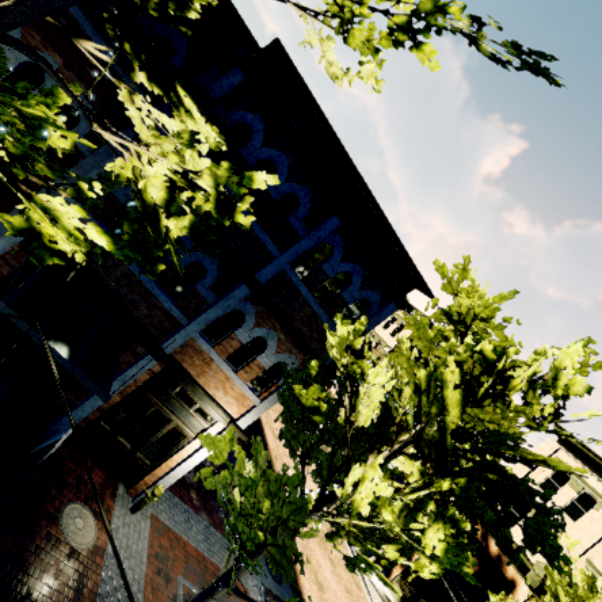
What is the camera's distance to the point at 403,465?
32.0ft

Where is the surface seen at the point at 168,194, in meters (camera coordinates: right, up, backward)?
(-1.65, 1.35, -5.35)

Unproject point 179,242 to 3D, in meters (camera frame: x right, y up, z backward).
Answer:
(-1.99, 0.99, -7.08)

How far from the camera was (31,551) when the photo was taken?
28.4 ft

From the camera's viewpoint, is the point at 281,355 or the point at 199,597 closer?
the point at 199,597

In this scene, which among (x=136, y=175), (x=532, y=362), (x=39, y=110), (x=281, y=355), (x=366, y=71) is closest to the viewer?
(x=39, y=110)

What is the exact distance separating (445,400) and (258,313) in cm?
525

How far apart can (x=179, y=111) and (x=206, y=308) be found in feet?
16.2

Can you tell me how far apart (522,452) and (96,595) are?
28.5 feet

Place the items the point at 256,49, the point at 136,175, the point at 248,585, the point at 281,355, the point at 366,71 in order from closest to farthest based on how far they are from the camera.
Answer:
1. the point at 136,175
2. the point at 366,71
3. the point at 256,49
4. the point at 281,355
5. the point at 248,585

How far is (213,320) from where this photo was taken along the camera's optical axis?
1091 centimetres

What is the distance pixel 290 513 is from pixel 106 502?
558 centimetres

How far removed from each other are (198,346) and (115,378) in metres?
2.05

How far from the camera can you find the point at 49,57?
8513 mm

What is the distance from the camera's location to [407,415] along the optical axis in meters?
30.5

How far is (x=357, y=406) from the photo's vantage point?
30.0 feet

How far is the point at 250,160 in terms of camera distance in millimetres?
9699

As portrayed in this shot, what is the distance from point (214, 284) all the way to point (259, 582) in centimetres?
1072

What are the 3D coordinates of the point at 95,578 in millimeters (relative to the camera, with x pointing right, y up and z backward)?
(-4216, -5640, -9581)

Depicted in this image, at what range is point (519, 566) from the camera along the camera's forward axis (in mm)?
25590

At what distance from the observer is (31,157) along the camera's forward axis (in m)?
4.72

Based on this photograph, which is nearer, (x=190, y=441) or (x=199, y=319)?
(x=199, y=319)

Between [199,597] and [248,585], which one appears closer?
[199,597]
